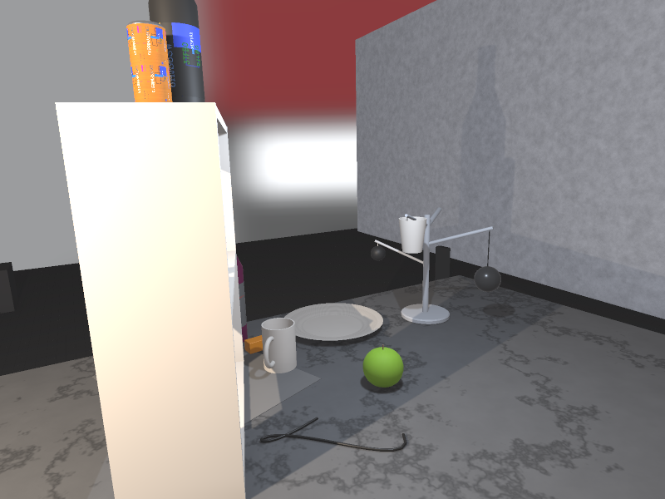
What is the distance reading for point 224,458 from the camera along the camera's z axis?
567 millimetres

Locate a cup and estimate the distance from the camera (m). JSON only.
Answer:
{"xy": [412, 234], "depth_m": 1.025}

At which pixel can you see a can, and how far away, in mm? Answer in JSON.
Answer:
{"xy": [149, 61], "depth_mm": 630}

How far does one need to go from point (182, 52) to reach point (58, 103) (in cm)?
30.3

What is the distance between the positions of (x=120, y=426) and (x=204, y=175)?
32.0cm

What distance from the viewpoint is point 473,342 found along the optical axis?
1.06m

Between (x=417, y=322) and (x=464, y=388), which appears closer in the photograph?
(x=464, y=388)

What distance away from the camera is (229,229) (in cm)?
89.4

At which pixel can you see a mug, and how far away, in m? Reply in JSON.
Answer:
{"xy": [278, 345], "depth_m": 0.914}

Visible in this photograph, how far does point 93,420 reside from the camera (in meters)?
0.78

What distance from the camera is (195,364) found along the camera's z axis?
1.750ft

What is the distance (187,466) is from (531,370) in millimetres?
701

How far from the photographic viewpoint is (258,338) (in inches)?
40.93

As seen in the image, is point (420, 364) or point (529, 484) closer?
point (529, 484)

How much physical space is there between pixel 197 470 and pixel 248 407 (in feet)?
0.80

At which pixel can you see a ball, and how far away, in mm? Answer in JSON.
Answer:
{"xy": [487, 279], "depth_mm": 1103}

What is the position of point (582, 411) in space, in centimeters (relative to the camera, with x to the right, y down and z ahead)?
(43.9, 28.4, 77.0)

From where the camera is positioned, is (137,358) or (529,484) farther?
(529,484)

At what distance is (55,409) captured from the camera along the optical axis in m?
0.81

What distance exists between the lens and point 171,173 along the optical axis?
1.587 feet

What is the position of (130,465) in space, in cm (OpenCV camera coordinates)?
(-25.0, 26.8, 54.3)
